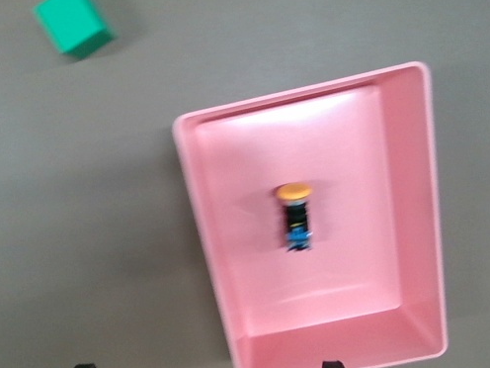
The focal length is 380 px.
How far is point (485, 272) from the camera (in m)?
0.515
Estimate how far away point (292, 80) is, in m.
0.445
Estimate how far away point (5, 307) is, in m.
0.532
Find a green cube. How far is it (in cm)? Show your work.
Position in the image: (76, 29)
Edges: (49, 38), (96, 8)
Apparent size = sqrt((96 - 49)^2 + (38 - 8)^2) = 56 px
Real size: about 5.6 cm
Depth = focal length * real size / apparent size = 380 * 5.6 / 56 = 38.0 cm
